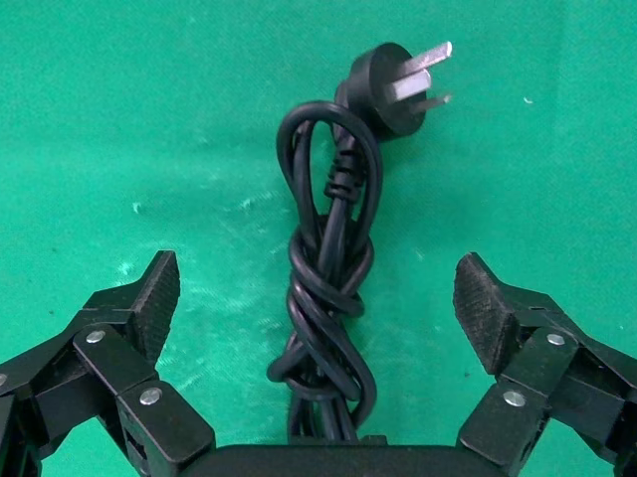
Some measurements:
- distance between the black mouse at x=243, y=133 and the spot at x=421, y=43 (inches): Can't see any black mouse
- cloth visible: True
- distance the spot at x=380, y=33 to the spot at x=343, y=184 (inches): 2.5
